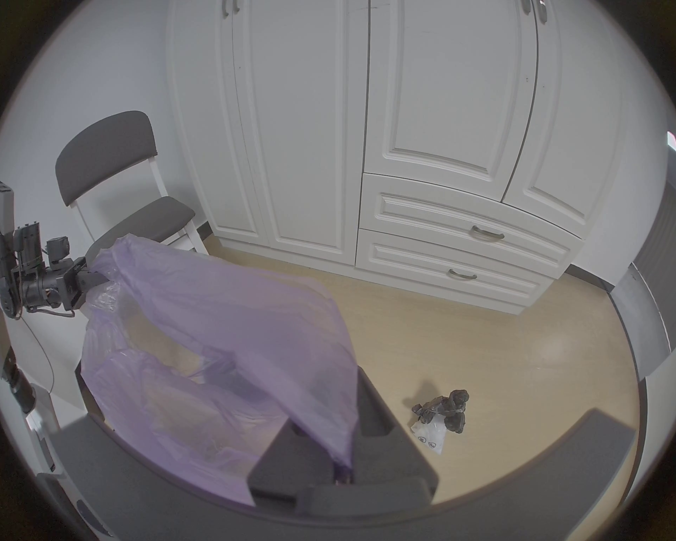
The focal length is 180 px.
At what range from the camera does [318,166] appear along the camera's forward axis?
1.635 feet

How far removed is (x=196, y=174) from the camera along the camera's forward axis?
639mm

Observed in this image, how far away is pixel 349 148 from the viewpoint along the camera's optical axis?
437 millimetres

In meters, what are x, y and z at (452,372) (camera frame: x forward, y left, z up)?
(0.493, -0.376, -0.335)

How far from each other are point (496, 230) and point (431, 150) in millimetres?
304

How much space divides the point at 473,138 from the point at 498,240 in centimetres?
30.9

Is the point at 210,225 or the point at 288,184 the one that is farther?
the point at 210,225

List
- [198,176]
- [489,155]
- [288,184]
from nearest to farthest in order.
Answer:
[489,155] → [288,184] → [198,176]

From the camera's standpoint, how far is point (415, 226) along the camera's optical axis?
20.69 inches

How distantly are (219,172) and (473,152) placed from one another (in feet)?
2.817

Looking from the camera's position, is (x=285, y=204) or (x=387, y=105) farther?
(x=285, y=204)

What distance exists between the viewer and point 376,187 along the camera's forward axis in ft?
1.596

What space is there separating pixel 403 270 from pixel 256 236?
651mm

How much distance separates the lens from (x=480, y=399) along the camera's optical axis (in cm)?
41.5

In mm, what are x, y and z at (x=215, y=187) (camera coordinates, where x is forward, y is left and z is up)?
(660, 532, 360)

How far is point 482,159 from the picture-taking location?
0.338 m

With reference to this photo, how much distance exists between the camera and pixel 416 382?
48.2cm

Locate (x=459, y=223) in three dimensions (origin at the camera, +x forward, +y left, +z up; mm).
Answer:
(466, -354, 137)

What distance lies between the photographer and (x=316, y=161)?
1.602 feet

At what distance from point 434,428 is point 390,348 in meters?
0.280

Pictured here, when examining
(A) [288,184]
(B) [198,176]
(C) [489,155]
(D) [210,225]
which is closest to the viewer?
(C) [489,155]

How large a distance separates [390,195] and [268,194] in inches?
16.84
